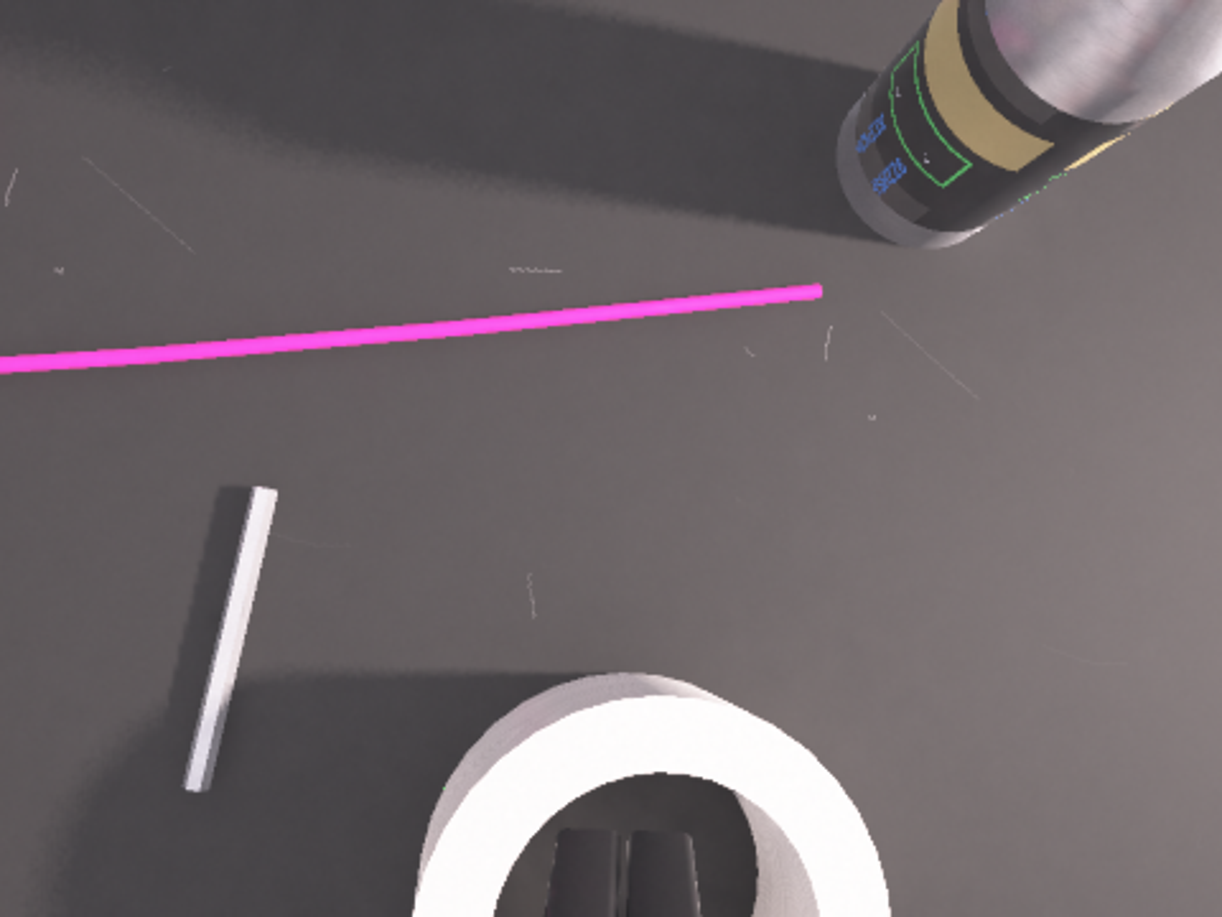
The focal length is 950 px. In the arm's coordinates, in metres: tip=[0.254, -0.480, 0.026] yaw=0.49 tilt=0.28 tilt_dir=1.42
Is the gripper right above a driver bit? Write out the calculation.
Driver bit: pixel (230, 640)
Spot straight below the gripper: (564, 783)
Offset right in the image ≈ -0.083 m
Offset up in the image ≈ 0.027 m
Image right, in the arm's axes = (cos(yaw), sin(yaw)) = (cos(0.49), sin(0.49)) = (0.882, 0.471)
Image up, in the arm's axes = (-sin(yaw), cos(yaw)) = (-0.471, 0.882)
Move = offset right × image right + offset up × image up = -0.083 × (0.882, 0.471) + 0.027 × (-0.471, 0.882) = (-0.086, -0.015) m
Goal = tip + move = (0.254, -0.480) + (-0.086, -0.015) = (0.168, -0.495) m
Length of the move = √((-0.086)² + (-0.015)²) = 0.087 m
Lined up (within 0.02 m)? 0.087 ≥ 0.02, so no
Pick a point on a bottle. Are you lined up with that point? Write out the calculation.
Bottle: pixel (1019, 103)
Spot straight below the gripper: (564, 783)
Offset right in the image ≈ 0.094 m
Offset up in the image ≈ 0.154 m
Image right, in the arm's axes = (cos(yaw), sin(yaw)) = (cos(0.49), sin(0.49)) = (0.882, 0.471)
Image up, in the arm's axes = (-sin(yaw), cos(yaw)) = (-0.471, 0.882)
Move = offset right × image right + offset up × image up = 0.094 × (0.882, 0.471) + 0.154 × (-0.471, 0.882) = (0.010, 0.180) m
Goal = tip + move = (0.254, -0.480) + (0.010, 0.180) = (0.264, -0.300) m
Length of the move = √(0.010² + 0.180²) = 0.180 m
Lined up (within 0.02 m)? 0.180 ≥ 0.02, so no
